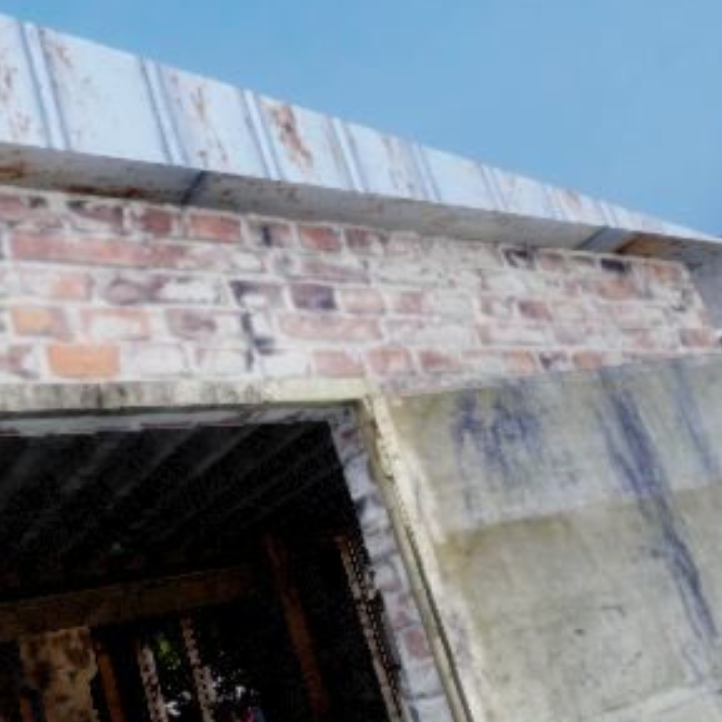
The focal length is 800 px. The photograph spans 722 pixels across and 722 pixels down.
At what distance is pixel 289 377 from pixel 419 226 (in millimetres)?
1495

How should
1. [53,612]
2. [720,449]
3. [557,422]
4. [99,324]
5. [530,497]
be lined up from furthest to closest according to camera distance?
[53,612]
[720,449]
[557,422]
[530,497]
[99,324]

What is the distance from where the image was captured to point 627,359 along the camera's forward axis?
565cm

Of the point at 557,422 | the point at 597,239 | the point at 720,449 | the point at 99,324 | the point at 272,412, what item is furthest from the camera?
the point at 597,239

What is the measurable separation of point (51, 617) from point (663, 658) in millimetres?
6631

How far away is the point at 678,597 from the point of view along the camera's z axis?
14.0ft

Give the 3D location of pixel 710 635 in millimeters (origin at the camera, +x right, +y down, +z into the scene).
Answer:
(1743, 1411, 4238)

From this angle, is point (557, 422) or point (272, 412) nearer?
point (272, 412)

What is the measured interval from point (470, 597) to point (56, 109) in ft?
9.09

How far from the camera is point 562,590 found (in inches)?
155

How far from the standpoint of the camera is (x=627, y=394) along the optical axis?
4.77 meters

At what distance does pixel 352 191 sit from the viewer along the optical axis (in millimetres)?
4316

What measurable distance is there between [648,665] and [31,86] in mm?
3819

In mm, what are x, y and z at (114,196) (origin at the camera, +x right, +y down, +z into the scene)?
(-1122, -727, 3660)

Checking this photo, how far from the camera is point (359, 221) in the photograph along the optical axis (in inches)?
181

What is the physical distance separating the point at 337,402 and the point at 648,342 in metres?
2.82

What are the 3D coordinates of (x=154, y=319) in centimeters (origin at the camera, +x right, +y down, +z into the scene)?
(-90, -18, 347)

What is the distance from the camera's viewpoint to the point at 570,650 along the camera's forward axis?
12.5 feet

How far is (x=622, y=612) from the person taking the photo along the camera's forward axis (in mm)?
4052

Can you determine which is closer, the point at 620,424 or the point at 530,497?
the point at 530,497

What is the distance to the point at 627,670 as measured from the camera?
390 cm

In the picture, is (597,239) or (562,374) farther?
(597,239)

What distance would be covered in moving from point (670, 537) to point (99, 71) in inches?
142
